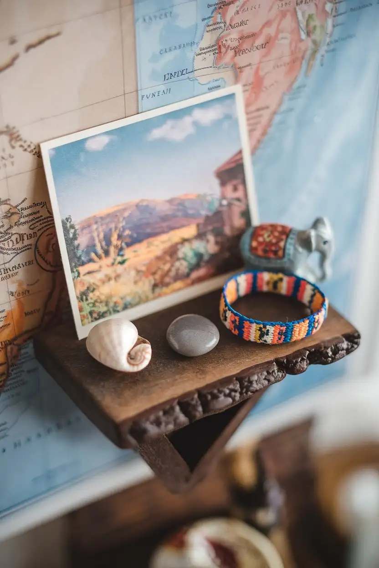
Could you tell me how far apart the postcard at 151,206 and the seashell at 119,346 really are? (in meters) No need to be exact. 0.10 m
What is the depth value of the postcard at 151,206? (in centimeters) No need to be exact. 56 cm
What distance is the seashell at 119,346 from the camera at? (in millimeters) 516 mm
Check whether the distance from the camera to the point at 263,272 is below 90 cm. Yes
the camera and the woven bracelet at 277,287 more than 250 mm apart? Yes
